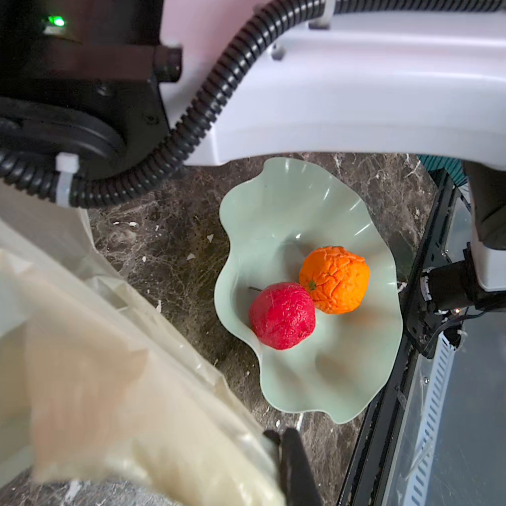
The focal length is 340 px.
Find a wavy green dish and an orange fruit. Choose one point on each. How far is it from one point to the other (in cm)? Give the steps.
Wavy green dish: pixel (291, 212), depth ~ 35.4 cm
Orange fruit: pixel (335, 272), depth ~ 32.0 cm
Offset across the image ~ 7.1 cm
Depth offset = 35.4 - 32.0 = 3.4 cm
Distance = sqrt(offset across the image**2 + depth offset**2) = sqrt(7.1**2 + 3.4**2) = 7.9 cm
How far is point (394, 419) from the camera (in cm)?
40.6
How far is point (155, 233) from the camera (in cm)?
28.6
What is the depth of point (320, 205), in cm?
36.5
